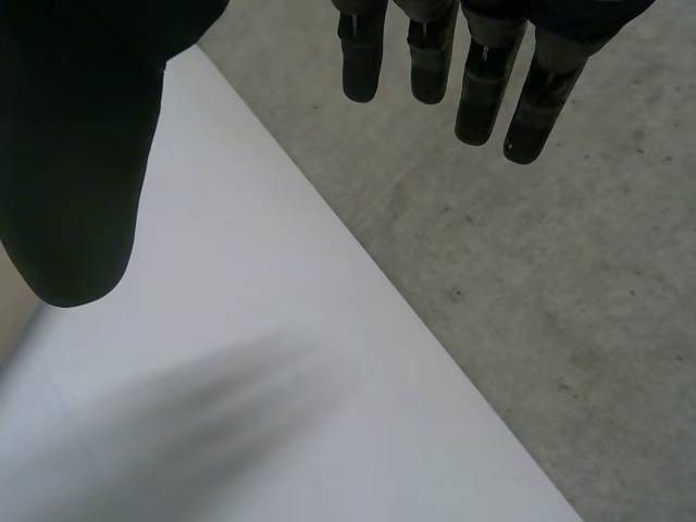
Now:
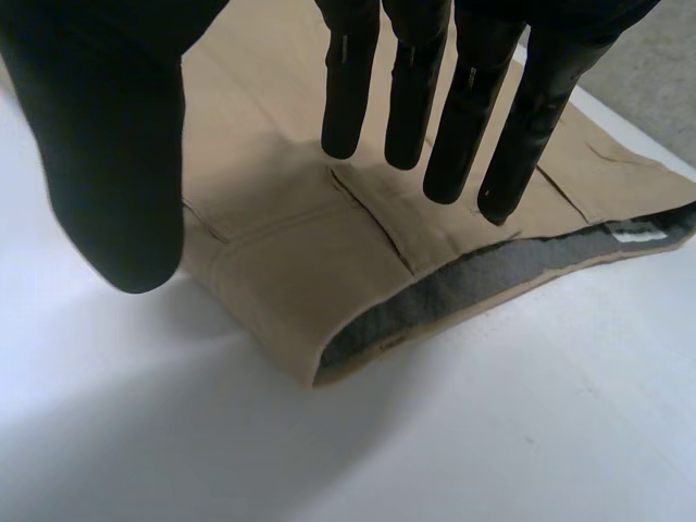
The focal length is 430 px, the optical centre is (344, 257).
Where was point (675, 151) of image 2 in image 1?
[429, 326]
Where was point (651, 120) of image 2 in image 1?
[416, 296]
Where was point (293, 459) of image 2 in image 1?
out of view
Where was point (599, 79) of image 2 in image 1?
[384, 254]
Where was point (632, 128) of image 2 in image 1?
[401, 301]
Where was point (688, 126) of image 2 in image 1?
[438, 309]
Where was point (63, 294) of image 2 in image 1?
out of view
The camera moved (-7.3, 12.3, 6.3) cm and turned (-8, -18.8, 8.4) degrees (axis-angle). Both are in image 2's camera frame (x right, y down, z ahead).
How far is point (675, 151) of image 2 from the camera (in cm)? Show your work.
In image 1: (429, 326)
Lens distortion: small
With the camera's turn undone = (429, 326) rotated by (8, 18.8, -8.4) degrees = (596, 244)
Shift in y = 244 - 151 = 93 px
Pixels from centre = 244 - 257 = -13 px
Depth = (focal length * move down - pixels from centre * move ahead) / shift = (430 * 12.3 - (-13) * 6.3) / 93 = (5289 - (-81.9)) / 93 = 5370.9 / 93 = 57.8 cm
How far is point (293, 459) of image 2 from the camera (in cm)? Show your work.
In image 1: out of view, so can't triangulate
Depth by eye ~ 12.0 cm
